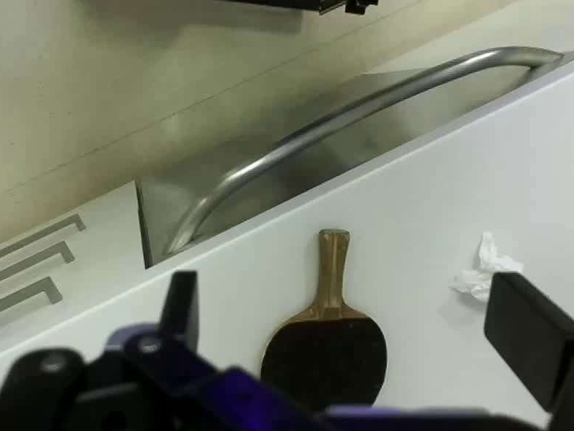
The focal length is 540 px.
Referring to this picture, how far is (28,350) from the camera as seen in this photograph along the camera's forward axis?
0.518 meters

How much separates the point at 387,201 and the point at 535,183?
164 millimetres

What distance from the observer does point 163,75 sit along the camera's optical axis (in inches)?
36.89

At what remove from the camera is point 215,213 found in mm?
614

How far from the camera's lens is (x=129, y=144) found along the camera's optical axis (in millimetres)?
953

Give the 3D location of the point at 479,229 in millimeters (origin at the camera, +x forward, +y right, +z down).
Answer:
(584, 200, 15)

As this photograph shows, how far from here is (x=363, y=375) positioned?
61.6 centimetres

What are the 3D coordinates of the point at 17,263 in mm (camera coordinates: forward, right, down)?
(754, -393, 70)

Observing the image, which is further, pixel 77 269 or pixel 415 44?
pixel 415 44

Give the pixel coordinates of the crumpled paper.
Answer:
(485, 269)

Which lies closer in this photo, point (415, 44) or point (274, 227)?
point (274, 227)

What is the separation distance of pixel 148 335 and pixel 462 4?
109.1 cm

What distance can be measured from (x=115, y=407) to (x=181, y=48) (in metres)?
0.901

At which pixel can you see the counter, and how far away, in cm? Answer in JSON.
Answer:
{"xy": [413, 222], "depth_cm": 56.1}

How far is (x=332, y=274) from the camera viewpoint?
21.53 inches

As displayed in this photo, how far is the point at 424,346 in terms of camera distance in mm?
610

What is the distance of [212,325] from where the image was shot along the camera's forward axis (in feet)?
1.759

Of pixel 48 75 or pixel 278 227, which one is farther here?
pixel 48 75

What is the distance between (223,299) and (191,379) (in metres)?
0.440

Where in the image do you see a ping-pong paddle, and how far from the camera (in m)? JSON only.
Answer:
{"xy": [327, 338], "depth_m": 0.586}
